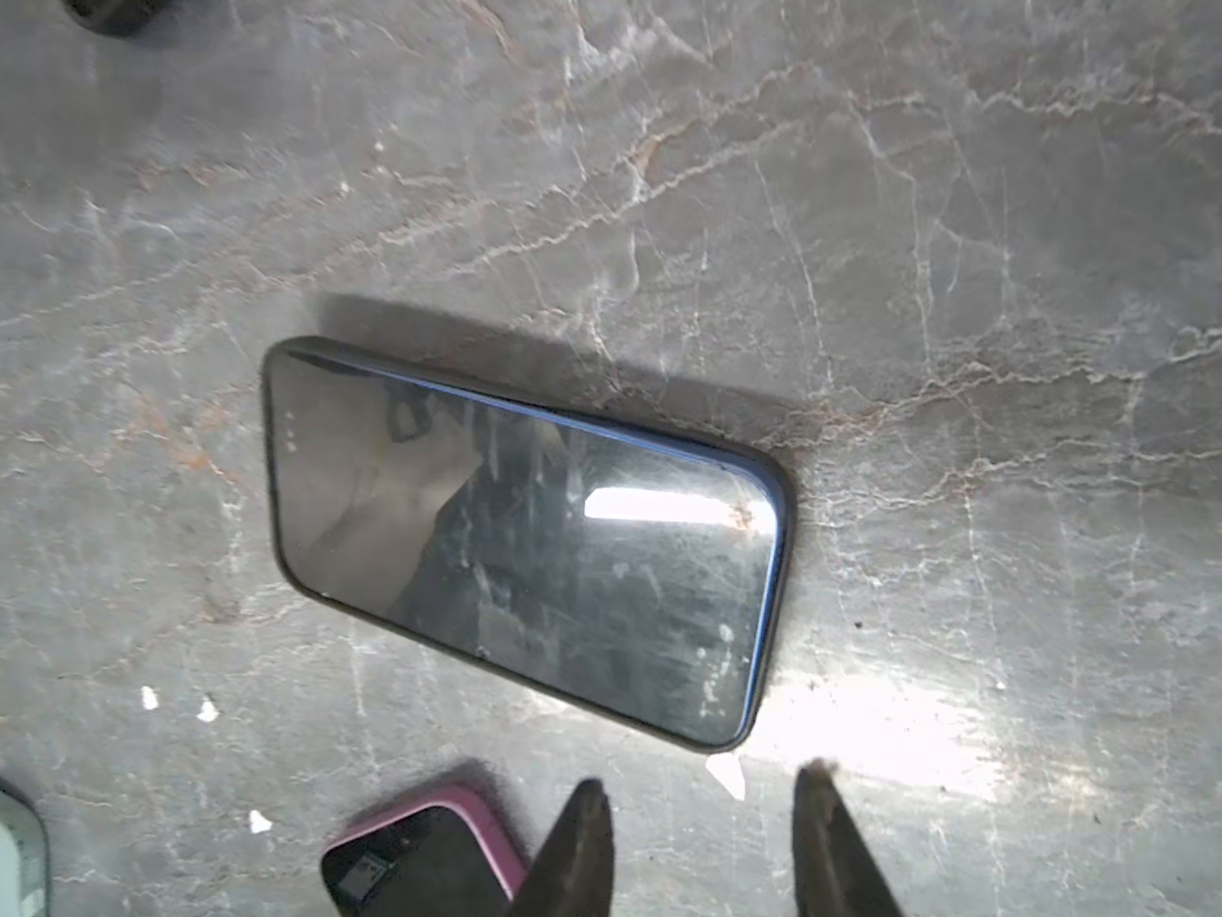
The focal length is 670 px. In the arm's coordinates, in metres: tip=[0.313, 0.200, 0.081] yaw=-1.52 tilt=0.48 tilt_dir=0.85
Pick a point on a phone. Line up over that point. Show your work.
Phone: pixel (534, 544)
Going straight down, the gripper lands at: (797, 612)
Error right in the picture ≈ -0.065 m
Error up in the picture ≈ 0.013 m
Picture right, in the arm's axes = (cos(yaw), sin(yaw)) = (cos(-1.52), sin(-1.52)) = (0.051, -0.999)
Picture up, in the arm's axes = (-sin(yaw), cos(yaw)) = (0.999, 0.051)
Move = error right × picture right + error up × picture up = -0.065 × (0.051, -0.999) + 0.013 × (0.999, 0.051) = (0.010, 0.066) m
Target = tip + move = (0.313, 0.200) + (0.010, 0.066) = (0.323, 0.266) m
Length of the move = √(0.010² + 0.066²) = 0.067 m
Lined up before moving (within 0.02 m)? 0.067 ≥ 0.02, so no
